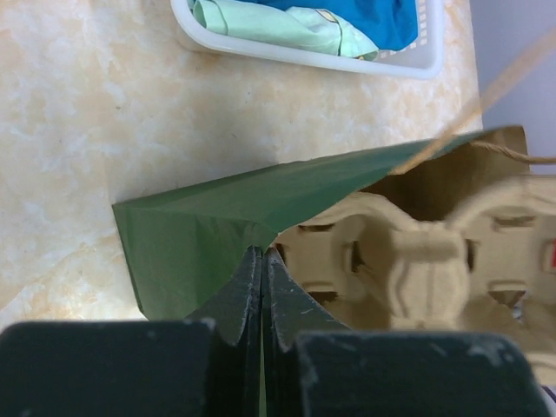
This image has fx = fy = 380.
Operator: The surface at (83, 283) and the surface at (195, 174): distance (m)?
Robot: 0.157
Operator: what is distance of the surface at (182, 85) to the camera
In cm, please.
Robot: 40.4
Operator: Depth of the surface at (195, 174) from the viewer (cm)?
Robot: 41.2
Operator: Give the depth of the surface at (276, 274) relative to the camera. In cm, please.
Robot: 11.3
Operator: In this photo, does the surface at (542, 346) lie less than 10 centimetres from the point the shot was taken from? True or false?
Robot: false
